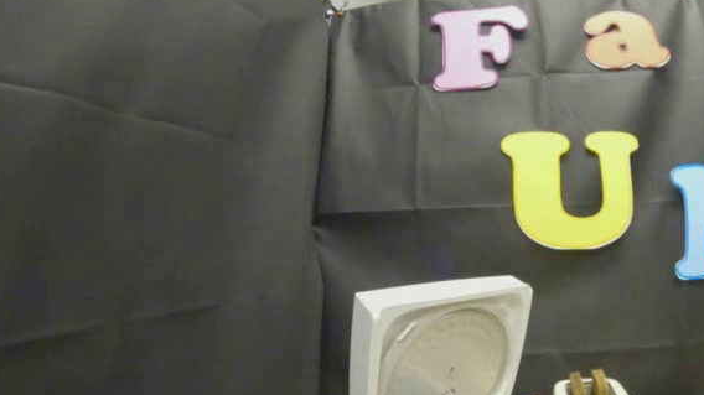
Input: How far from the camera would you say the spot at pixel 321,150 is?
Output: About 1.226 meters.
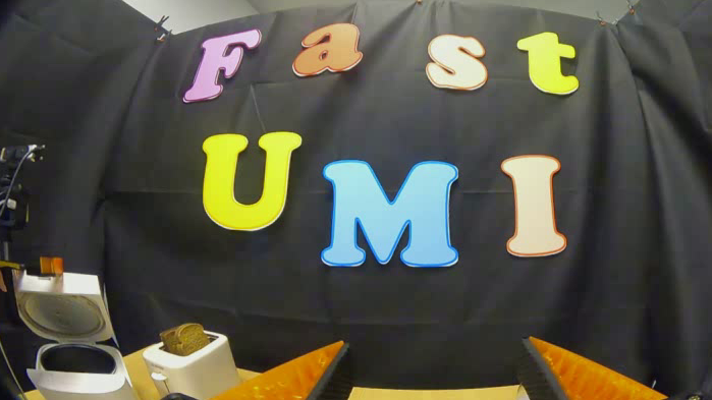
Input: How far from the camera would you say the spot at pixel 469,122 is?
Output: About 0.824 meters.
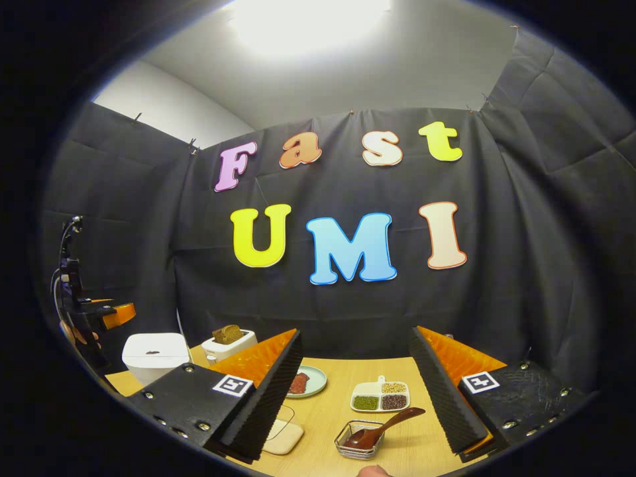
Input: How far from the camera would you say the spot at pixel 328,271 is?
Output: About 0.833 meters.
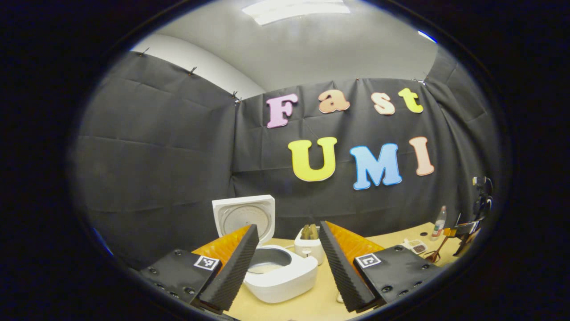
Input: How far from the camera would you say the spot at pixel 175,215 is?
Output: About 0.635 meters.
